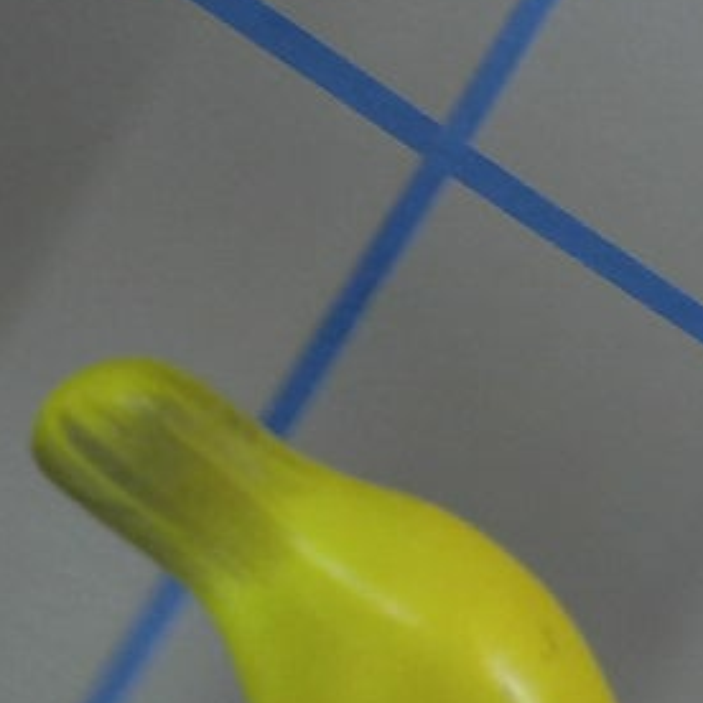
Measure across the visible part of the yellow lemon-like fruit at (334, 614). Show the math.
Real span ≈ 3.0 cm
Endpoints: (242, 681), (463, 522)
Span in the image = √((463 − 242)² + (681 − 522)²) = 272 px
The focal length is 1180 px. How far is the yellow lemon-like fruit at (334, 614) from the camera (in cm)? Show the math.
Depth = focal length × real span / span in the image = 1180 × 3.0 / 272 = 13.0 cm
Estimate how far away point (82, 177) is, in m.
0.297
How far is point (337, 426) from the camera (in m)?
0.338
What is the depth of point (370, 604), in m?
0.123
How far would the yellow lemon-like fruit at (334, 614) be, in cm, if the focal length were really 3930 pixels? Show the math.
Depth = focal length × real span / span in the image = 3930 × 3.0 / 272 = 43.3 cm
